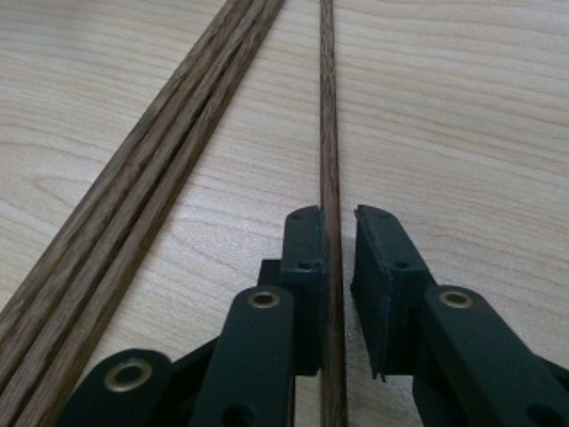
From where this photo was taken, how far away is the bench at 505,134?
12.7 centimetres
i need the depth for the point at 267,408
4.6 centimetres
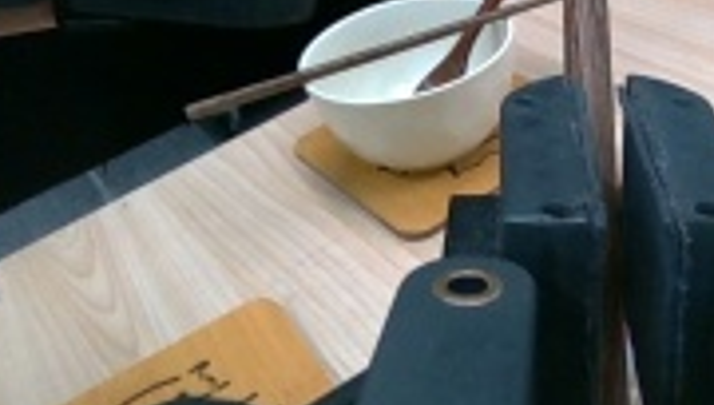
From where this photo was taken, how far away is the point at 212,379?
41.0 centimetres
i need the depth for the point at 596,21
9.7 centimetres
